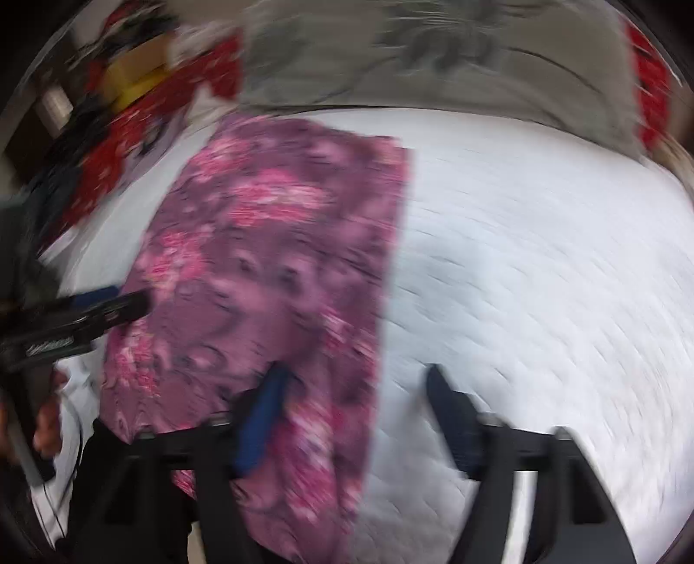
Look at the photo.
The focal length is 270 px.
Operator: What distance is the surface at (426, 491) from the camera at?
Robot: 96 millimetres.
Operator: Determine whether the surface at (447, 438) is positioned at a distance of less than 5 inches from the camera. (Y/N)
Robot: Y.
